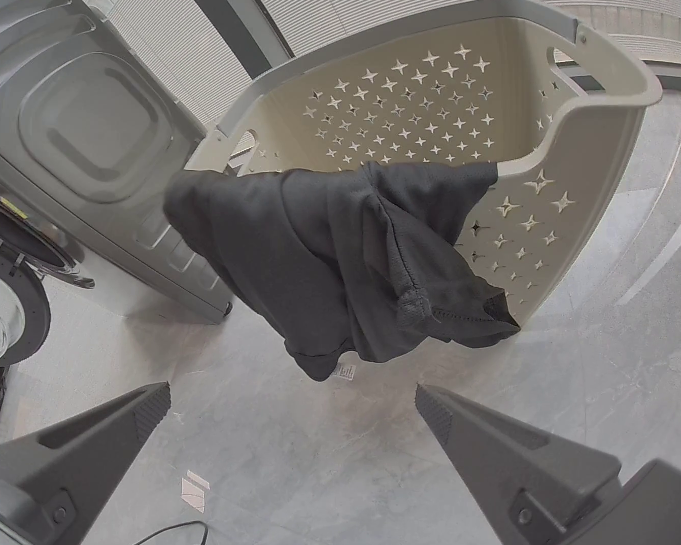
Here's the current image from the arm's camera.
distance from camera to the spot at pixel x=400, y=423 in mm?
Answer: 365 mm.
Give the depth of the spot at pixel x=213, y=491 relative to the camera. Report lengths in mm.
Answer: 382 mm.
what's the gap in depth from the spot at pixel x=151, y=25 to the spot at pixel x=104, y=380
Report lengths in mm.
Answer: 223 mm.
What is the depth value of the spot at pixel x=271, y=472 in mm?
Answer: 379 mm.
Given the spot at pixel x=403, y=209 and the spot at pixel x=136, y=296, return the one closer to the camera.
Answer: The spot at pixel x=403, y=209.
